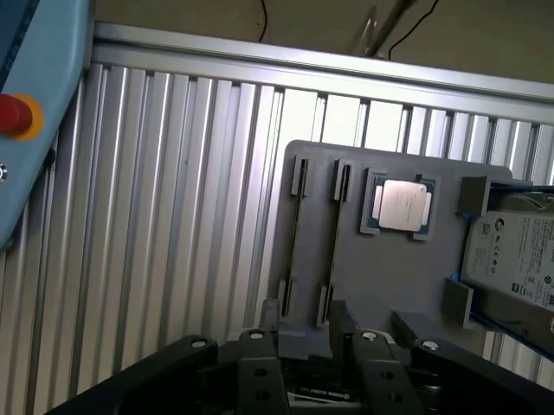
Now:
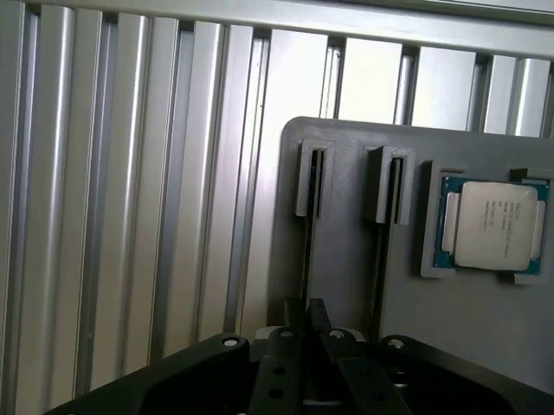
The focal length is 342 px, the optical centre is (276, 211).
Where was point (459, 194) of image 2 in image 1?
[382, 186]
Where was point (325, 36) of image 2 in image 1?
[316, 93]
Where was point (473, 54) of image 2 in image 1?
[401, 105]
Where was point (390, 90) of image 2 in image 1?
[351, 125]
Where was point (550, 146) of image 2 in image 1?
[437, 161]
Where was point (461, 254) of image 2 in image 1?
[382, 220]
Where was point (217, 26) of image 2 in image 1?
[254, 86]
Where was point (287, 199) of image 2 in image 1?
[288, 186]
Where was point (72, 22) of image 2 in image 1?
[171, 83]
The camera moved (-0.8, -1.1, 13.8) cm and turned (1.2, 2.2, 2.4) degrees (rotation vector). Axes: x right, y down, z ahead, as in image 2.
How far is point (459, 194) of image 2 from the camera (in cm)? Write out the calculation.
Same point in image 1: (382, 186)
Lens distortion: small
With the camera's turn undone = (382, 186) rotated by (-1.2, -2.2, -2.4) degrees = (367, 189)
Disparity in x = 367 − 459 = -92 px
Pixels from centre = 367 − 276 = 91 px
Depth = (focal length × move right − pixels from centre × move ahead) ÷ disparity = (342 × (-0.8) − 91 × 13.8) ÷ (-92) = (-273.6 − 1255.8) ÷ (-92) = -1529.4 ÷ (-92) = 16.6 cm
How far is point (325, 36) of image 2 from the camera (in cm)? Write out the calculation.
Same point in image 1: (316, 93)
Lens distortion: small
With the camera's turn undone = (316, 93) rotated by (-1.2, -2.2, -2.4) degrees = (298, 100)
Disparity in y = 100 − 36 = 64 px
Pixels from centre = 100 − 211 = -111 px
Depth = (focal length × move down − pixels from centre × move ahead) ÷ disparity = (342 × (-1.1) − (-111) × 13.8) ÷ 64 = (-376.2 − (-1531.8)) ÷ 64 = 1155.6 ÷ 64 = 18.1 cm
